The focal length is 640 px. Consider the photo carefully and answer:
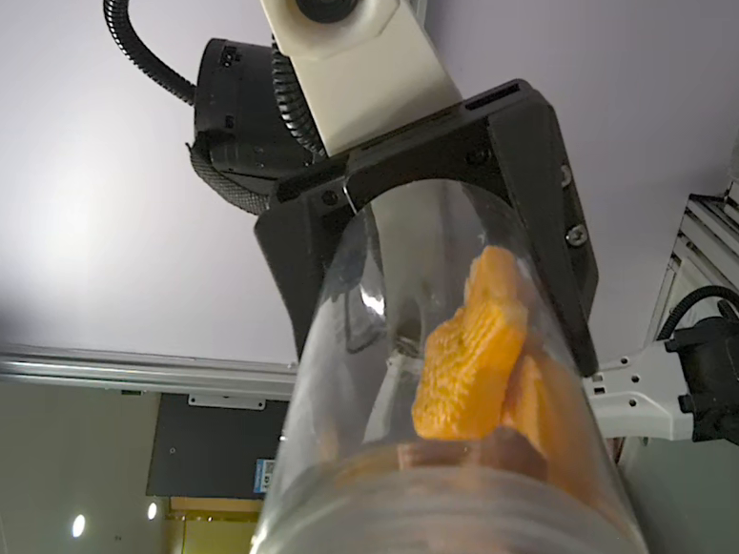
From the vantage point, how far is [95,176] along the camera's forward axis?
736 millimetres

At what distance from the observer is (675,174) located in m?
0.717

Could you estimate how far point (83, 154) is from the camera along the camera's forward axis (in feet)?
2.376

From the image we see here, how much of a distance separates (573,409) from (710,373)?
1.415 ft

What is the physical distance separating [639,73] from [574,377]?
2.077ft

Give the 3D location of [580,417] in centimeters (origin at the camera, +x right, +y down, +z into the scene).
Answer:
(4.0, 2.4, 11.9)

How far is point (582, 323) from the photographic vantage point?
189 mm

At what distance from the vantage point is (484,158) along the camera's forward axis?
20.0 cm

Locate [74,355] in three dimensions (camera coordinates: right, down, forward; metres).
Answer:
(-0.355, 0.087, 0.834)

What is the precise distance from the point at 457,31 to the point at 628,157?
0.793 feet

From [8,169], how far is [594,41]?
64.6 cm

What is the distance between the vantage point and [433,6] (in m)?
0.646

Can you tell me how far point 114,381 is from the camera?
0.833m

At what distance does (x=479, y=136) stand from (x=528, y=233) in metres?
0.034

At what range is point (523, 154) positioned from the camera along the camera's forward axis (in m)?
0.191

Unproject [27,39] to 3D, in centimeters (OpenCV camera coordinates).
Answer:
(-34.0, -22.5, 67.3)

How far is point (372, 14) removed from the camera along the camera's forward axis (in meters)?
0.172

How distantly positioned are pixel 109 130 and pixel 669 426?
2.020ft
